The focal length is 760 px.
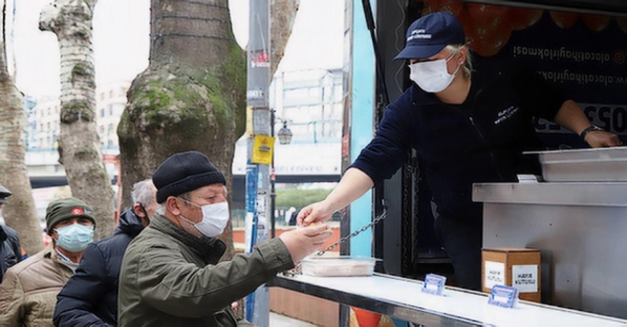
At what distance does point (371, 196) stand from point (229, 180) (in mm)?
2450

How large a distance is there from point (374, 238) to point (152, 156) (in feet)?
7.62

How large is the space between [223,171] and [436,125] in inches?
129

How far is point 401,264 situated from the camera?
15.0 feet

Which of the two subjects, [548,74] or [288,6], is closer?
[548,74]

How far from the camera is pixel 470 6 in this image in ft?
16.3

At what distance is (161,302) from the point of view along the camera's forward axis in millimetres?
2369

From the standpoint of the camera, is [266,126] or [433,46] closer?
[433,46]

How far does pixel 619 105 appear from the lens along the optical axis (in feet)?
17.7

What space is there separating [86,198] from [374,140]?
679cm

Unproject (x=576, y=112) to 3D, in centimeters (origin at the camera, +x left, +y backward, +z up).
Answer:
(-121, -347, 24)

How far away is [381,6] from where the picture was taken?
4.61 m

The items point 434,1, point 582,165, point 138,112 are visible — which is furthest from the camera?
point 138,112

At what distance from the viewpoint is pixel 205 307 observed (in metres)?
2.36

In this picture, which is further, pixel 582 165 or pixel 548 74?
pixel 548 74

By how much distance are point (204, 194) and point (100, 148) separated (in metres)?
7.71

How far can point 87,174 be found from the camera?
377 inches

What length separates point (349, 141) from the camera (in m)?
4.91

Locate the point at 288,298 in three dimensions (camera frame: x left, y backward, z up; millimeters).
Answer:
(457, -13734, -2439)

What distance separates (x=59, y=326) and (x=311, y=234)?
191 centimetres

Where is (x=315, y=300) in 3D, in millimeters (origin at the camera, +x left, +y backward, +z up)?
(-29, -12898, -2333)

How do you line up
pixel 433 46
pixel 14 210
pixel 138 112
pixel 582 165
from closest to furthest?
pixel 582 165, pixel 433 46, pixel 138 112, pixel 14 210

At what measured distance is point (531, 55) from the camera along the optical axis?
17.2 ft
